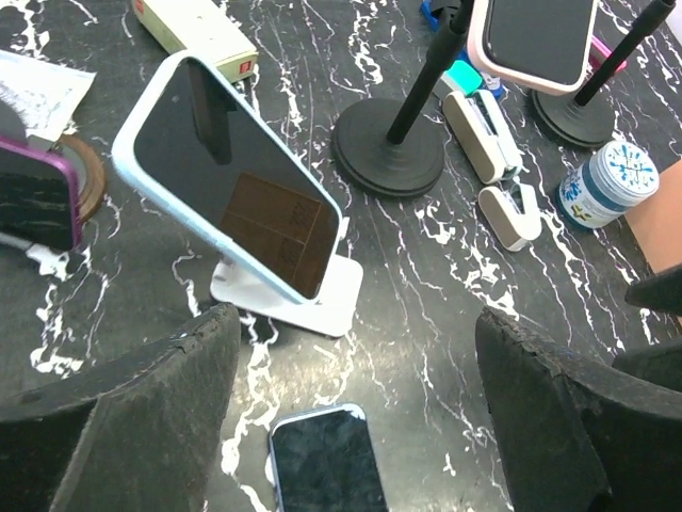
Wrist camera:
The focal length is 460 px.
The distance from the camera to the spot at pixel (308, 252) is 29.4 centimetres.
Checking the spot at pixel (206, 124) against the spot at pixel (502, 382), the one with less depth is the spot at pixel (502, 382).
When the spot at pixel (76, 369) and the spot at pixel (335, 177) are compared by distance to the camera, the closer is the spot at pixel (76, 369).
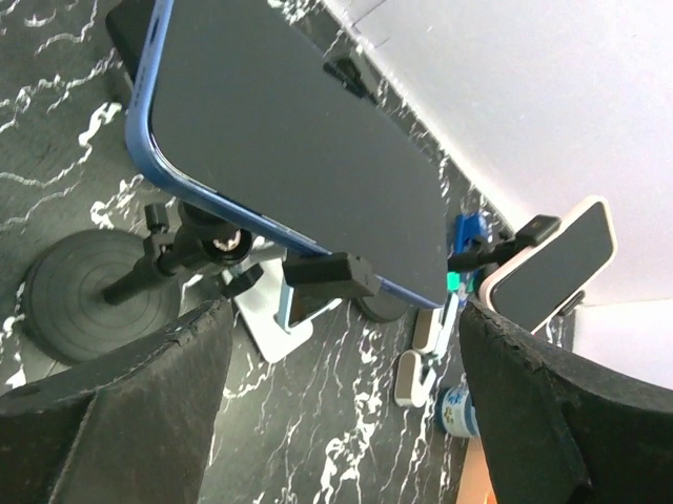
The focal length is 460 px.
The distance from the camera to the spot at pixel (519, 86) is 63.6 centimetres.
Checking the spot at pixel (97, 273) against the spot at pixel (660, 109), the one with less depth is the spot at pixel (97, 273).
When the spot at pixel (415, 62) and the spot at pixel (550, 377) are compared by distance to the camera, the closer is the spot at pixel (550, 377).
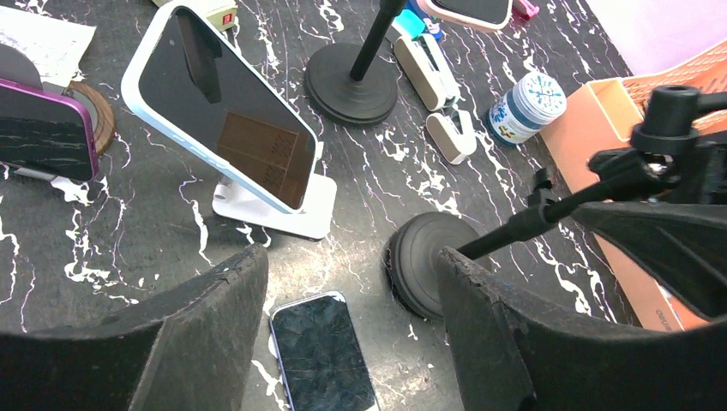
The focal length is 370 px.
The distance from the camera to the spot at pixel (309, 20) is 46.0 centimetres.
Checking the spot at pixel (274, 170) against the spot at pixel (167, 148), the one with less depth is the spot at pixel (274, 170).
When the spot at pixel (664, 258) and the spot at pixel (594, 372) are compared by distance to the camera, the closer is the spot at pixel (594, 372).
